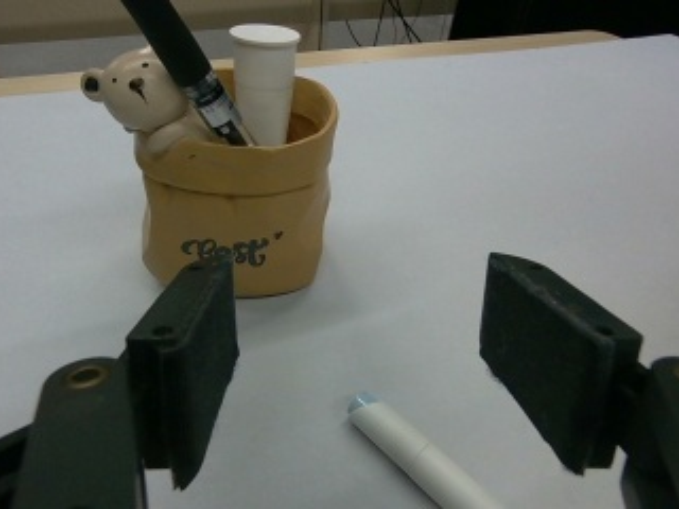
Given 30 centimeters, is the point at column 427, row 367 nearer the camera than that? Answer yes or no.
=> yes
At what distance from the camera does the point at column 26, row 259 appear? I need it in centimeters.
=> 21
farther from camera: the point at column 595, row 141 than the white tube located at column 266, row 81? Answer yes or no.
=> yes
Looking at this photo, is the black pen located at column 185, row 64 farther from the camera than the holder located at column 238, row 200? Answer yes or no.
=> no
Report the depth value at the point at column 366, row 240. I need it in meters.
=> 0.25
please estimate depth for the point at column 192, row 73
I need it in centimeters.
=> 13
